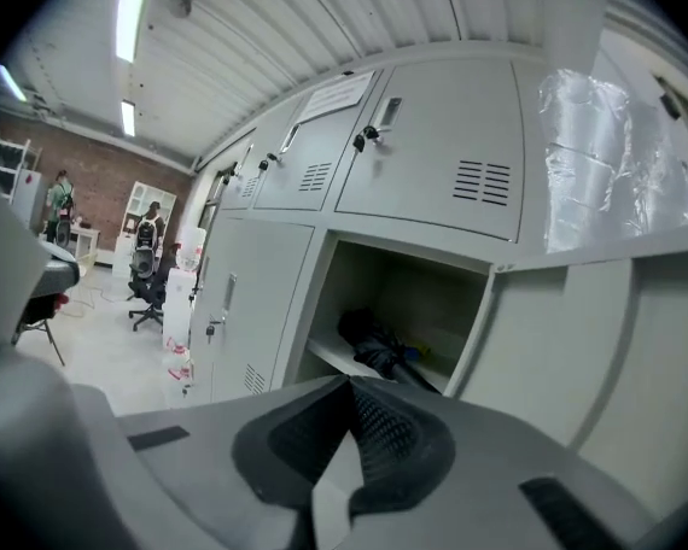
If I'm looking through this camera, how far away is the umbrella at [378, 350], in cm? Reply in plain English.
=> The umbrella at [378, 350] has a depth from the camera of 29.3 centimetres.
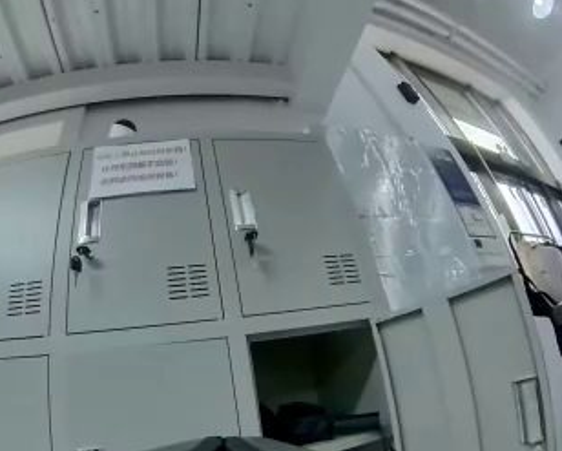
If I'm looking through this camera, how far away is the umbrella at [311, 426], in cm? Reply in plain English.
=> The umbrella at [311, 426] has a depth from the camera of 41.8 centimetres.
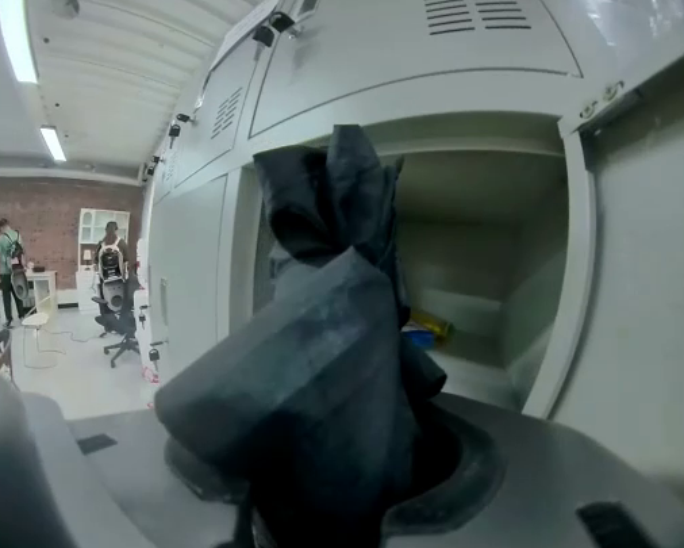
If I'm looking through this camera, how far away is point [242, 276], in cm? Reply in plain English.
=> Point [242, 276] has a depth from the camera of 19.2 centimetres.
